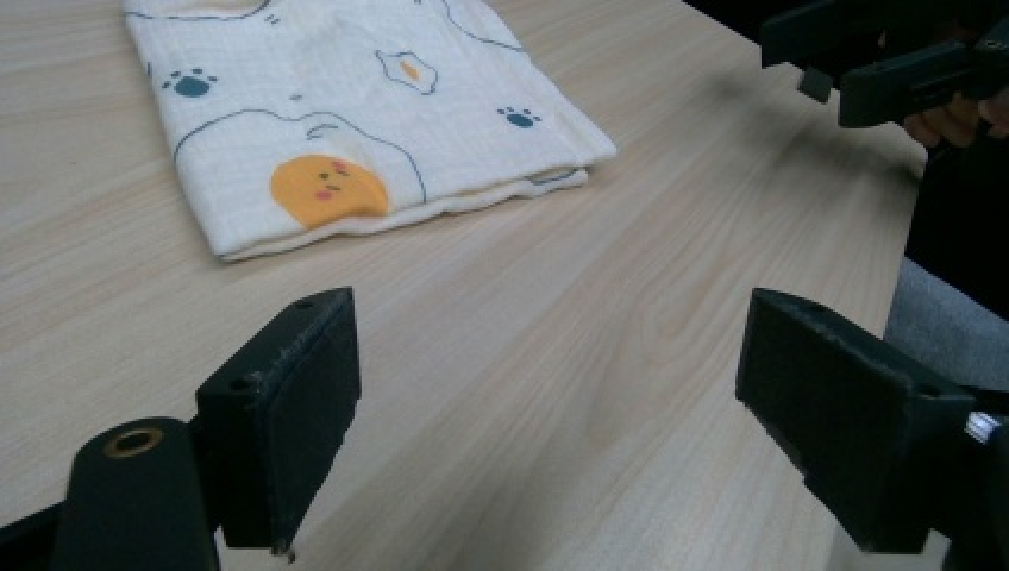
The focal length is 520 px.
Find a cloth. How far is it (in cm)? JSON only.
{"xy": [346, 108], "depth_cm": 18.9}
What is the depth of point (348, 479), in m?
0.124
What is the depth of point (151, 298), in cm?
13.9
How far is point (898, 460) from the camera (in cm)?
6.3
